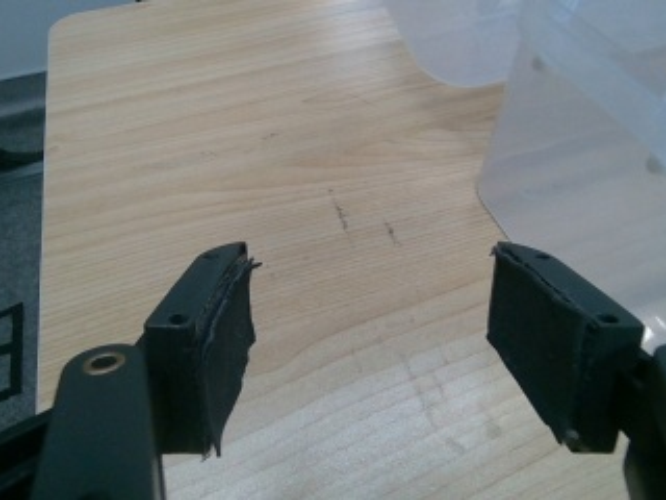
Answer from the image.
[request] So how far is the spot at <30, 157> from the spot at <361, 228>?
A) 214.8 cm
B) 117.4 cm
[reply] B)
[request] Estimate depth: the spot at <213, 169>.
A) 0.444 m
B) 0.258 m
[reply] B)
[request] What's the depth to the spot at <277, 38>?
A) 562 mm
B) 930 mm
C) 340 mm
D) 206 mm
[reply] C)
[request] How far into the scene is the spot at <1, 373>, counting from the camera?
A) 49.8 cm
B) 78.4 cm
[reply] B)
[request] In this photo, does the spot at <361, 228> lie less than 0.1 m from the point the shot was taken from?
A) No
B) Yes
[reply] A)
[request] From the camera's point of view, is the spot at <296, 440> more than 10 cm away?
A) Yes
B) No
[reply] A)
